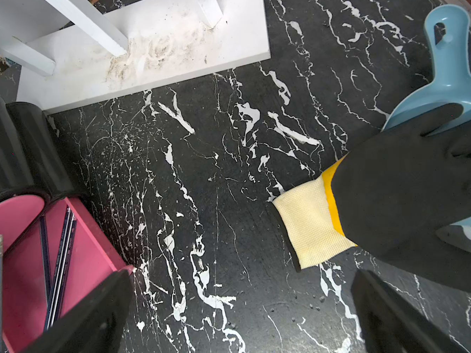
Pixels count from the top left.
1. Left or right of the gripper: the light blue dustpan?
right
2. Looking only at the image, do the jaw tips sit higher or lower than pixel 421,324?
higher
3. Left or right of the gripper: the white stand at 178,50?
left
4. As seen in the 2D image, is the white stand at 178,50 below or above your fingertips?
above
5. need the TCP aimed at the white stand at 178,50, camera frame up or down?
up
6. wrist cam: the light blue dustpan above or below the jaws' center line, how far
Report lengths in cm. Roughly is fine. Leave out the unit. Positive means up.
3
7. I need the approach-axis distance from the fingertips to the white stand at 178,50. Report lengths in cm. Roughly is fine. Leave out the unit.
31
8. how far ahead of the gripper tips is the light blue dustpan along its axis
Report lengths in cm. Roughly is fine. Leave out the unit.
18
